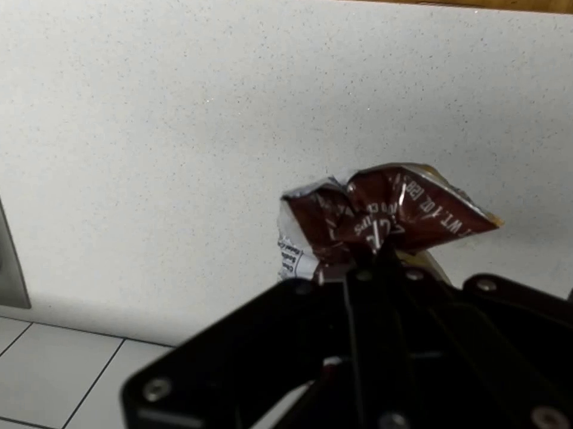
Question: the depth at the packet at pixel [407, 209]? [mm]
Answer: Roughly 148 millimeters from the viewpoint.

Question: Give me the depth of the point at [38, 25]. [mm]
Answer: Looks like 597 millimeters.

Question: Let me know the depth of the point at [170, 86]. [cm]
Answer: Looks like 60 centimeters.

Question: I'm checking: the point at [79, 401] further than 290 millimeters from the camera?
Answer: Yep.

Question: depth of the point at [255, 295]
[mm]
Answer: Somewhere near 723 millimeters.

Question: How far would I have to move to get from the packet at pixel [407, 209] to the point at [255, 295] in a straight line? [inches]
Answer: It comes to 24 inches.

